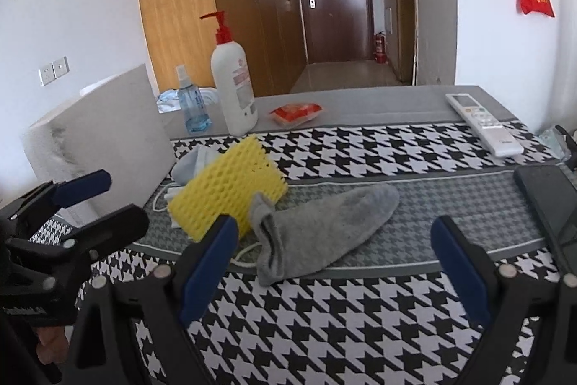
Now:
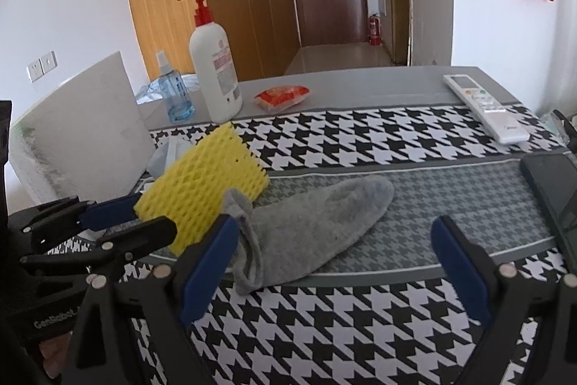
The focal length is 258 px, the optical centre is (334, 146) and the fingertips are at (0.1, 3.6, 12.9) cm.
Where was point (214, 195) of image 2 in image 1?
[241, 198]
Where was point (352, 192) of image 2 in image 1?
[363, 198]
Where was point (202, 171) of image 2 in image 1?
[230, 176]
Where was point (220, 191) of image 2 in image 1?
[245, 195]
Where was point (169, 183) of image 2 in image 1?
[200, 185]
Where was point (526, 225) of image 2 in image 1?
[518, 228]
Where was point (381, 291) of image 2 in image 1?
[388, 282]
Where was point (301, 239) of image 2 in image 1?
[317, 238]
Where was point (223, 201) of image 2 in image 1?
[251, 202]
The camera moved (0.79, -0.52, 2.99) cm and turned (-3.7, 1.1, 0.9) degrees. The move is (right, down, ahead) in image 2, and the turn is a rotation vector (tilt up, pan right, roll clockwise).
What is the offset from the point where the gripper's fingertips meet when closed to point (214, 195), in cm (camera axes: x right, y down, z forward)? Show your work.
In image 1: (241, 198)
Lens distortion: too large to triangulate
Depth by eye ≈ 18.2 cm
Right of the camera ≈ -9.3 cm
Down from the camera ≈ 3.8 cm
Offset = (right, down, depth) - fingertips = (-9.3, 3.8, 18.2) - (0.1, 3.6, 12.9) = (-9.4, 0.2, 5.3) cm
Between the fingers? no
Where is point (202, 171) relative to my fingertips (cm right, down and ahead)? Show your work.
In image 1: (230, 176)
Lens distortion: too large to triangulate
Depth by eye ≈ 17.9 cm
Right of the camera ≈ -10.1 cm
Down from the camera ≈ 1.9 cm
Offset = (right, down, depth) - fingertips = (-10.1, 1.9, 17.9) - (0.1, 3.6, 12.9) = (-10.2, -1.7, 5.0) cm
Between the fingers? no
